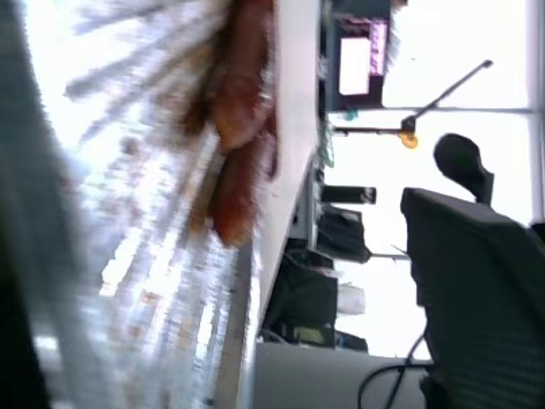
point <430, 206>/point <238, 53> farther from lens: Point <238, 53>.
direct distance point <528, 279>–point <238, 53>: 11.0 cm.
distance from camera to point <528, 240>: 7.4 cm.
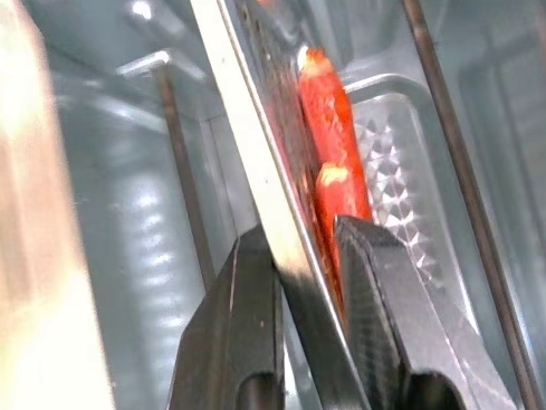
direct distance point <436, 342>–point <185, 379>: 3.5 cm.
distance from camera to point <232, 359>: 6.1 cm.
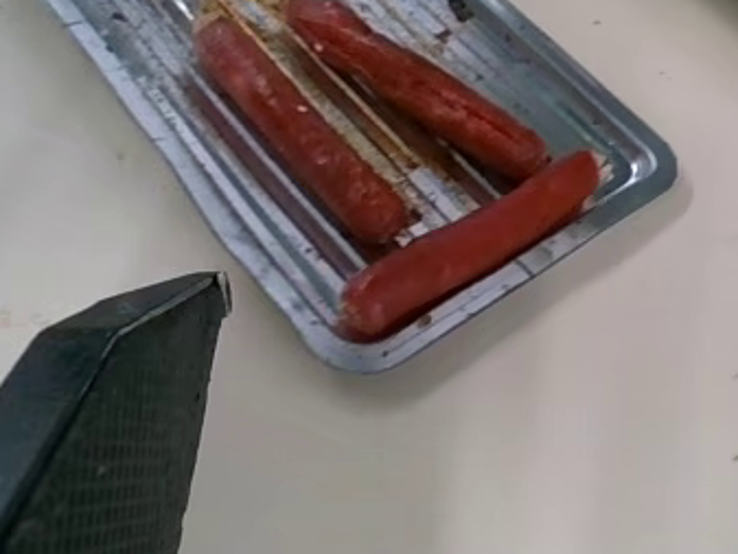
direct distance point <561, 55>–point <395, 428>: 15.1 cm.
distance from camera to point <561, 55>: 30.0 cm.
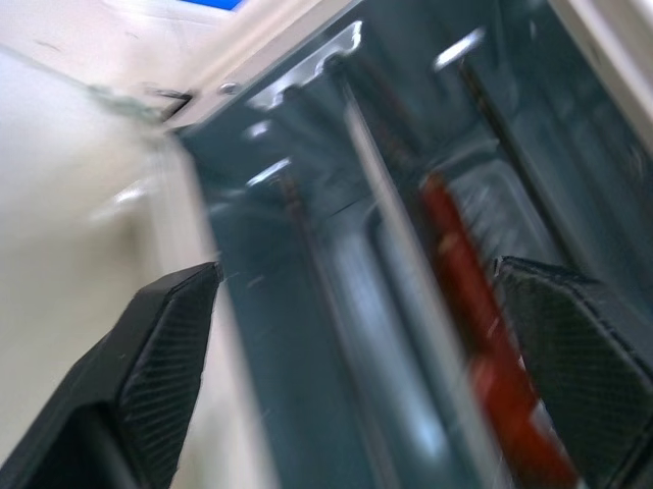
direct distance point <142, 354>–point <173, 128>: 15.1 cm.
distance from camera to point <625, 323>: 6.6 cm.
